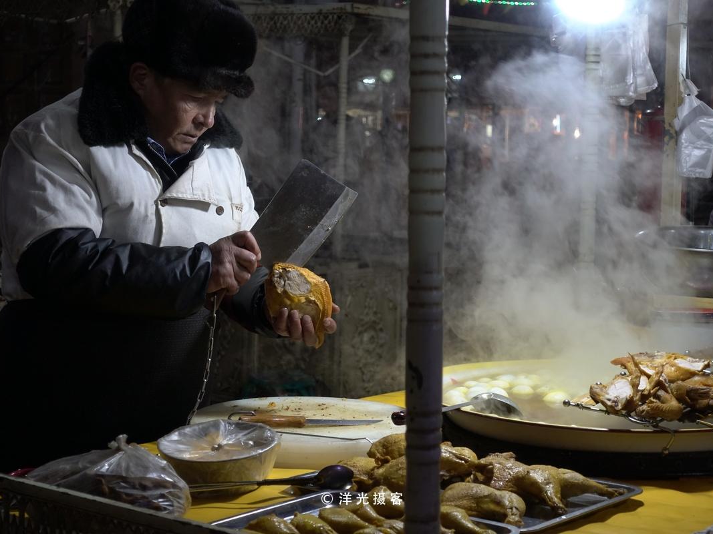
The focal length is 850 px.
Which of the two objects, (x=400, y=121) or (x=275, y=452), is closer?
(x=275, y=452)

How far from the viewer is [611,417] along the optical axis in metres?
1.95

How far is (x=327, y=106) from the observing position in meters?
9.55

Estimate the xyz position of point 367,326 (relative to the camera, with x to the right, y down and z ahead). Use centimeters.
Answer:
(9, 47, 677)

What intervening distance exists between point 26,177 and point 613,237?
3.50 m

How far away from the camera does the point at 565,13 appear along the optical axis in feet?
13.3

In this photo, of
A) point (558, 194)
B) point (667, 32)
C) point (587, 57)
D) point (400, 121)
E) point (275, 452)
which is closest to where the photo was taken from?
point (275, 452)

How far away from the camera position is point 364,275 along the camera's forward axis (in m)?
6.72

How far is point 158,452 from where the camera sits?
6.18 ft

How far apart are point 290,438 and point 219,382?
16.0 feet

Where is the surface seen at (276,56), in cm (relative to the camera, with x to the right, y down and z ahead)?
(-85, -224, 902)

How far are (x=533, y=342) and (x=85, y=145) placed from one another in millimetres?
2318

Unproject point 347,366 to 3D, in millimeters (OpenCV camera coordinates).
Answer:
(-73, 783, 6657)

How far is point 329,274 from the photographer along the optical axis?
659cm

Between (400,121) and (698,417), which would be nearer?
(698,417)

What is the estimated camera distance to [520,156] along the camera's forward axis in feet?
27.8

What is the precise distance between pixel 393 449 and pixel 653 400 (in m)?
0.61

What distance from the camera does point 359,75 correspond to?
9203 mm

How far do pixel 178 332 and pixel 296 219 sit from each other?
44 centimetres

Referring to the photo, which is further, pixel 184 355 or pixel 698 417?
pixel 184 355

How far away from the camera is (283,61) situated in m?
9.34

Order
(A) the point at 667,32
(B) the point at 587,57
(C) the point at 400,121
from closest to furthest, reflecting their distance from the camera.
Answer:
1. (B) the point at 587,57
2. (A) the point at 667,32
3. (C) the point at 400,121

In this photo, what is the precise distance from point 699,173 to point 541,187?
167cm
